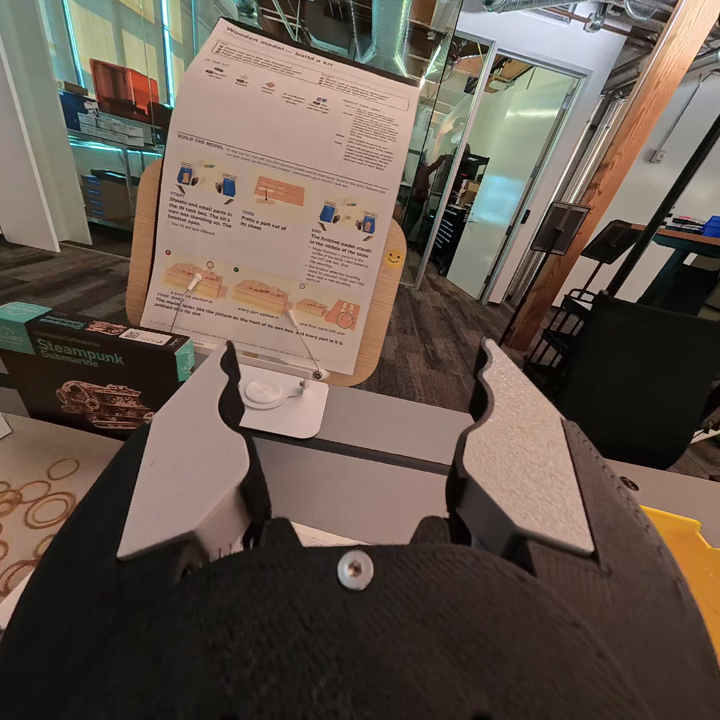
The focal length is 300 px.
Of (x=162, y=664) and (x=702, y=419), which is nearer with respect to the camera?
(x=162, y=664)

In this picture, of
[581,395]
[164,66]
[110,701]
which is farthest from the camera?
[164,66]

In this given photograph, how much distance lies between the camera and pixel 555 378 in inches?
70.37

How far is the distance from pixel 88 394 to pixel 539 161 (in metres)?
4.460

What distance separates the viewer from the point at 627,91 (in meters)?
3.235

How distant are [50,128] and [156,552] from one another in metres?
3.850

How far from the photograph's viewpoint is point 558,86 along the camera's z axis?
3.133m

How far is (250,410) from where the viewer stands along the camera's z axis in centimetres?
50.5

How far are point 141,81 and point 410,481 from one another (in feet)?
14.163

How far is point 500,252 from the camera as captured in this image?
12.722 feet

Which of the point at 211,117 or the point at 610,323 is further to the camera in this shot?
the point at 610,323

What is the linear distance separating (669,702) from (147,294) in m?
0.490

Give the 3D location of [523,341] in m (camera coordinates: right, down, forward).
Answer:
(1.576, -0.179, 2.908)

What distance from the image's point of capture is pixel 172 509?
0.208ft

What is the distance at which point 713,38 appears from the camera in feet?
7.283

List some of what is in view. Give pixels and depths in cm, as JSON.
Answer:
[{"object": "grey table", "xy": [370, 475], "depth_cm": 45.7}, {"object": "white stand", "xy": [284, 409], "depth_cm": 52.7}]

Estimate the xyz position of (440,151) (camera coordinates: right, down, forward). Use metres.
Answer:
(0.908, -2.356, 3.411)

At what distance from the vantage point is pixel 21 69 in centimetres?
220.6
